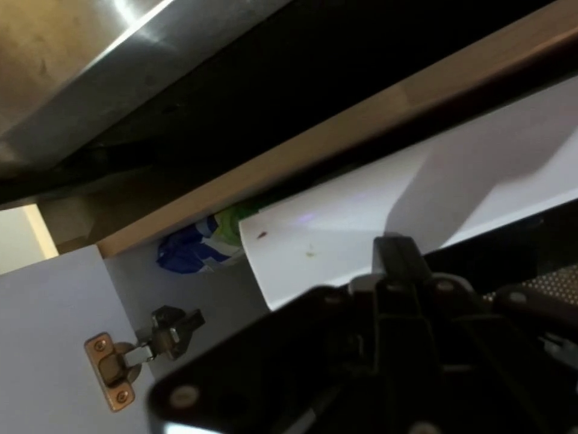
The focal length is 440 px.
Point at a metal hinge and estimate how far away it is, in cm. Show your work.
Pixel: (117, 359)
Endpoints: (97, 377), (191, 336)
Size in the image = √((191 − 97)² + (377 − 336)²) = 103 px
Actual size ≈ 9.2 cm
Depth = focal length × actual size ÷ size in the image = 440 × 9.2 ÷ 103 = 39.3 cm
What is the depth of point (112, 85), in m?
0.223
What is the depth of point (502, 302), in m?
0.121
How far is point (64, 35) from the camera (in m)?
0.192
